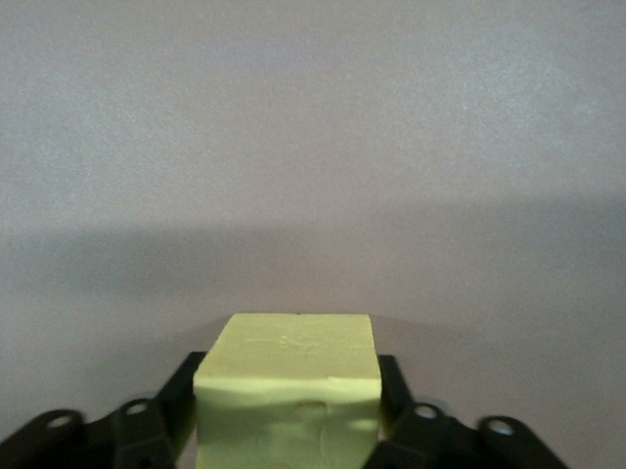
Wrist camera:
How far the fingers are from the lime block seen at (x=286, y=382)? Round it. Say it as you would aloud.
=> Five centimetres.
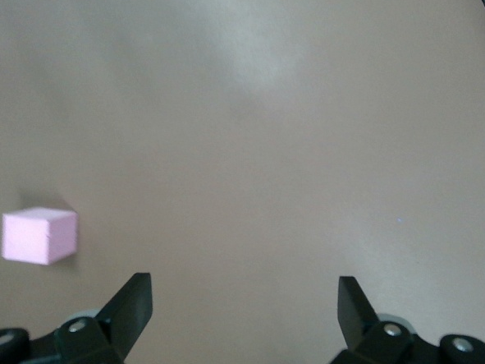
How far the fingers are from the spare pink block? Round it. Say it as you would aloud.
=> Thirty-nine centimetres.
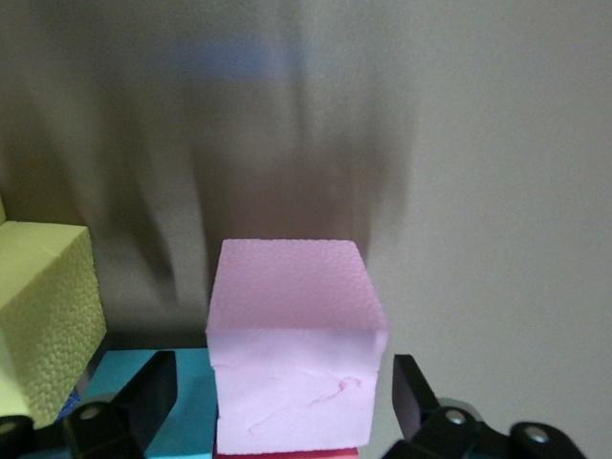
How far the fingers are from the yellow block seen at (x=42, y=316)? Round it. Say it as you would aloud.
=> Ten centimetres.
